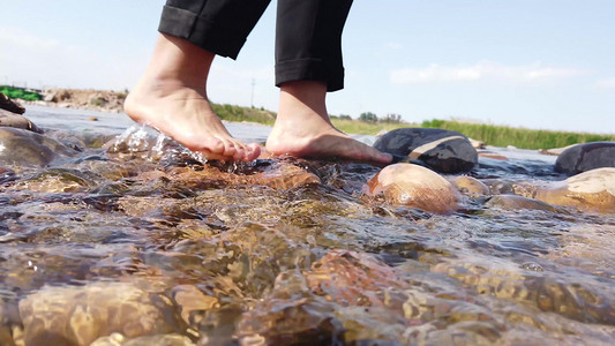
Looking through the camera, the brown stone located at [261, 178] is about 77.0cm away.
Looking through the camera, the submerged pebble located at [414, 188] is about 72.6cm away.
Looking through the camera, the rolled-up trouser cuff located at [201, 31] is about 86.3cm away.
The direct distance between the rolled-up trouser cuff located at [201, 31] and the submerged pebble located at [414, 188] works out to 40.9cm.
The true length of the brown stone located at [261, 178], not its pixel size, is 20.3cm.
